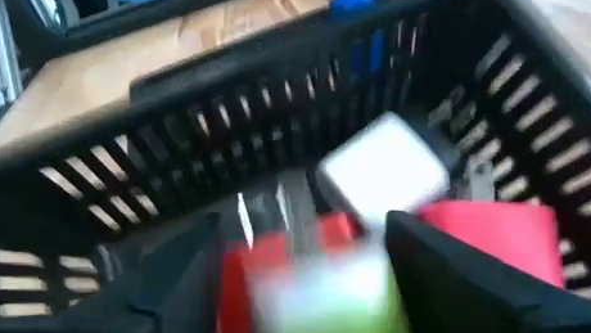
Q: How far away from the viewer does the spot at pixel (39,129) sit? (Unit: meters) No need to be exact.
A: 0.35 m.
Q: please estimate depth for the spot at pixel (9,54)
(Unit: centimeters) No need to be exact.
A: 45 cm.
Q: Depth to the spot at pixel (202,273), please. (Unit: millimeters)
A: 81 mm.
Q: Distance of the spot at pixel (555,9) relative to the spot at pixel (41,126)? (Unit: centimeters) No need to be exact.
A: 41 cm.
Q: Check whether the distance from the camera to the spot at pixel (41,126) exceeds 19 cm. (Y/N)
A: Y.
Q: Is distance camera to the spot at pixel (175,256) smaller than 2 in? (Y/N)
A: N.
